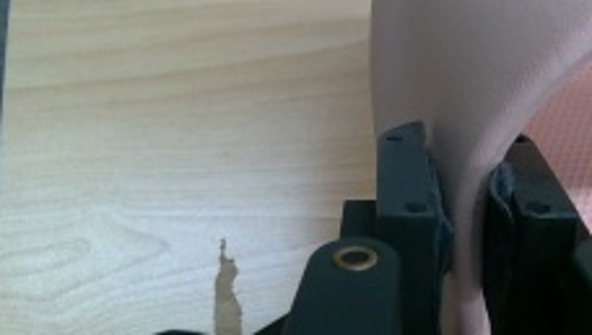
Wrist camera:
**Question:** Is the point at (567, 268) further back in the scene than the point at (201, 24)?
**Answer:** no

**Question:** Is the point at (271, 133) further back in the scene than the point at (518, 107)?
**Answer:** yes

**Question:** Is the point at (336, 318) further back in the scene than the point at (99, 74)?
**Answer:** no

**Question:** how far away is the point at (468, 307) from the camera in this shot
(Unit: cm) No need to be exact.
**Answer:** 9

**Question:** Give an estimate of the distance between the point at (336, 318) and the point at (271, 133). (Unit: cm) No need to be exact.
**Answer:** 16

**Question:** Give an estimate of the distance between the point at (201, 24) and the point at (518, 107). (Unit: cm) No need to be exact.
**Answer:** 18

